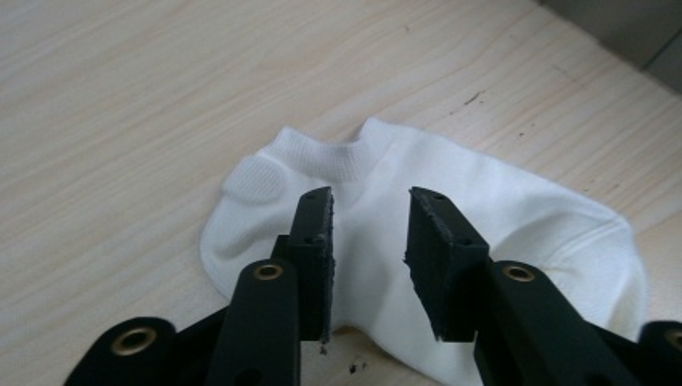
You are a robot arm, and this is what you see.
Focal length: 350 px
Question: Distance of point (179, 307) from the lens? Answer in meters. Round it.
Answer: 0.13

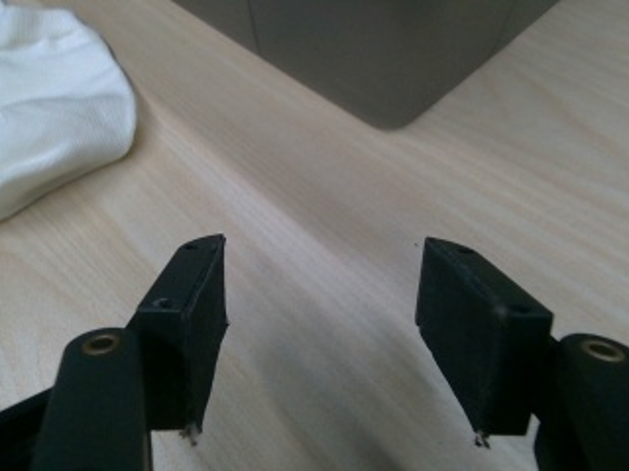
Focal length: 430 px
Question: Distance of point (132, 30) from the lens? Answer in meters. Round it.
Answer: 0.19

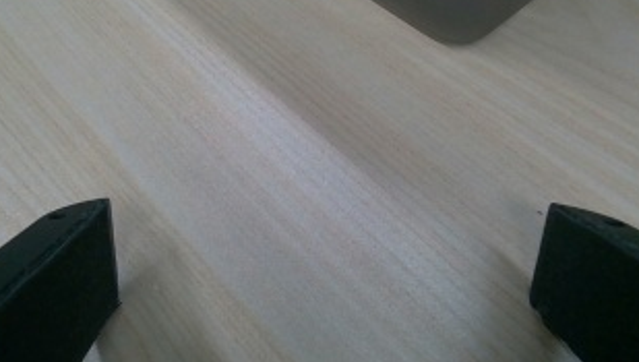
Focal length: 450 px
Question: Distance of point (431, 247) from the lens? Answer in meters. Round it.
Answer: 0.11

